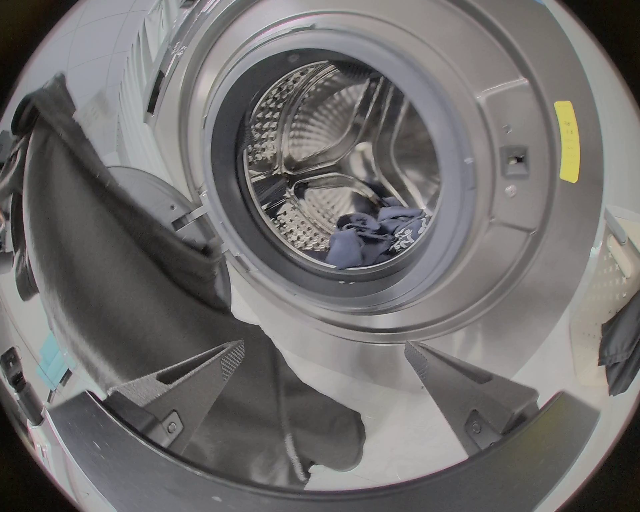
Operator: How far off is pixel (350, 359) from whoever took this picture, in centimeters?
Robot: 33cm
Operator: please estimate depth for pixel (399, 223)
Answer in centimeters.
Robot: 37cm
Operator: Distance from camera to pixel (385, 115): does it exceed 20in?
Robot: no
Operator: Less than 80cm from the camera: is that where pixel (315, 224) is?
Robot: yes
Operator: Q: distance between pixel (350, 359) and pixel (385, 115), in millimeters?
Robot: 527mm
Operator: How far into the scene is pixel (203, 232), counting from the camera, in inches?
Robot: 10in
